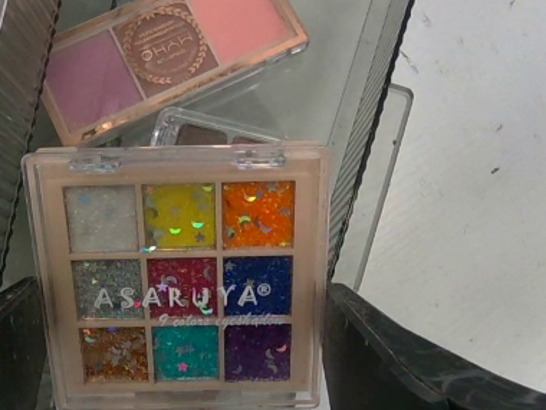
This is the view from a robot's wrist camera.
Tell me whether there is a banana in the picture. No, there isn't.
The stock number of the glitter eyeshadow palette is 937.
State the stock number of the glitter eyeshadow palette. The stock number of the glitter eyeshadow palette is 937.
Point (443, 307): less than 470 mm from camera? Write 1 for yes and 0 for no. 1
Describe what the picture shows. A gripper is at a nine-color glitter eyeshadow palette, with other makeup palettes behind it in a clear bin beside a white surface.
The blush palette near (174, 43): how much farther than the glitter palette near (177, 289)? Around 88 mm
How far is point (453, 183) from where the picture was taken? Around 283 mm
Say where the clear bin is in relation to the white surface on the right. The clear bin is to the left of the white surface.
